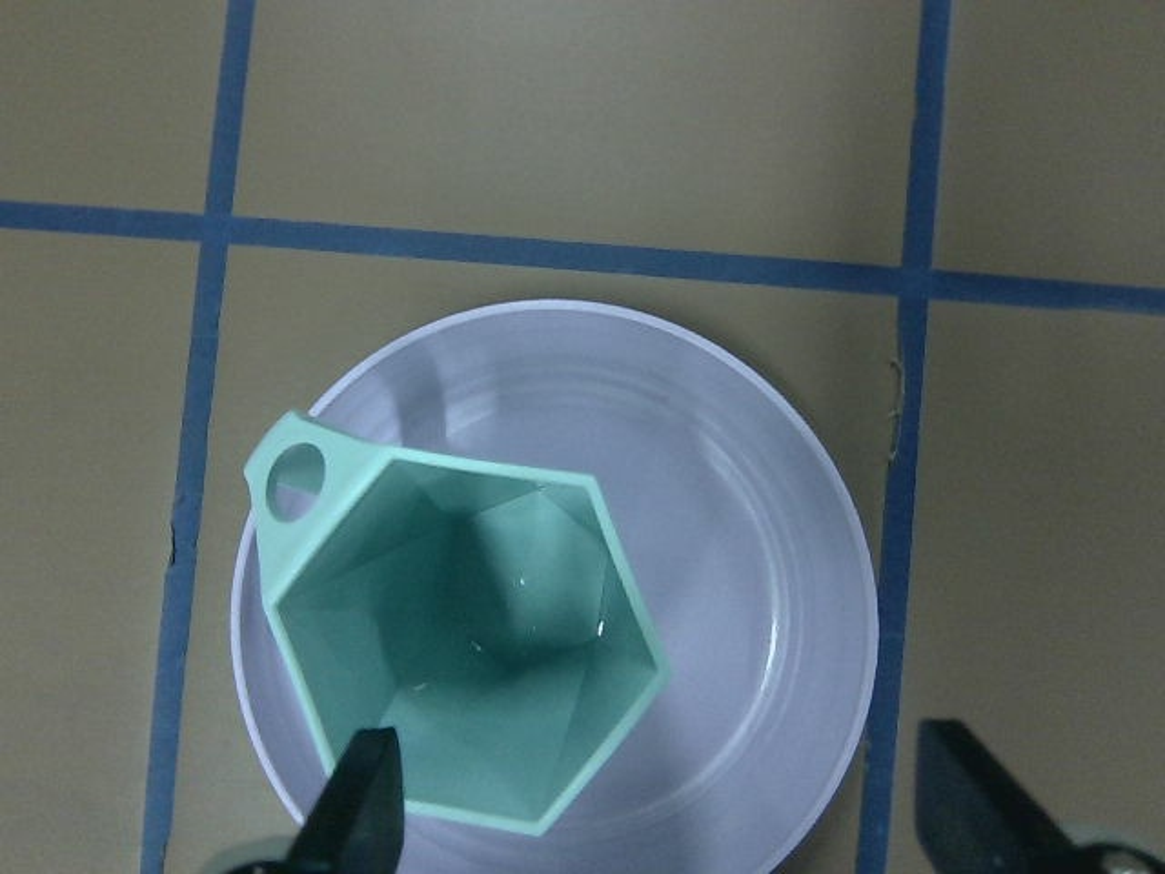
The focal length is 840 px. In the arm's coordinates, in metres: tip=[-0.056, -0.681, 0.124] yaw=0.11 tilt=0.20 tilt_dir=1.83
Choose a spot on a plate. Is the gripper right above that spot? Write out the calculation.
Plate: at (730, 505)
Spot straight below the gripper: (650, 722)
Gap right in the picture ≈ 0.030 m
Gap up in the picture ≈ 0.046 m
Picture right, in the arm's axes = (cos(yaw), sin(yaw)) = (cos(0.11), sin(0.11)) = (0.994, 0.110)
Picture up, in the arm's axes = (-sin(yaw), cos(yaw)) = (-0.110, 0.994)
Move = gap right × picture right + gap up × picture up = 0.030 × (0.994, 0.110) + 0.046 × (-0.110, 0.994) = (0.025, 0.049) m
New position = tip + move = (-0.056, -0.681) + (0.025, 0.049) = (-0.031, -0.632) m
Length of the move = √(0.025² + 0.049²) = 0.055 m
Lined up (within 0.02 m)? 0.055 ≥ 0.02, so no
